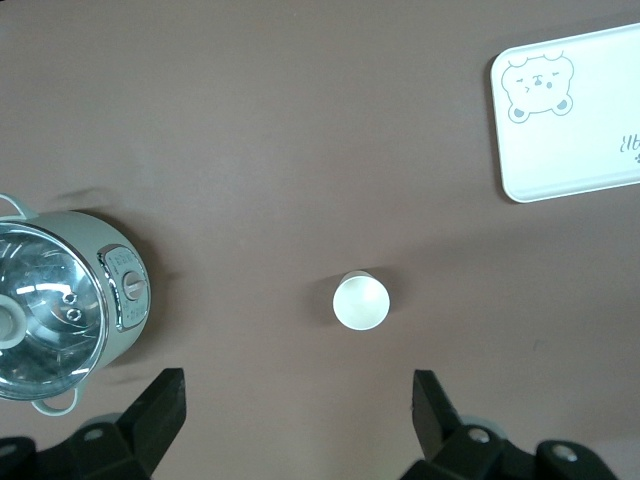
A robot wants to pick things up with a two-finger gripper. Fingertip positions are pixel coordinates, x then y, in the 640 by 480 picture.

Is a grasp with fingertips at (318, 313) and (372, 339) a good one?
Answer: No

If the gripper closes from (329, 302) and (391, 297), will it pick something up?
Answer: Yes

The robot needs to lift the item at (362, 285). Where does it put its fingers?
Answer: [[329, 303], [391, 291]]

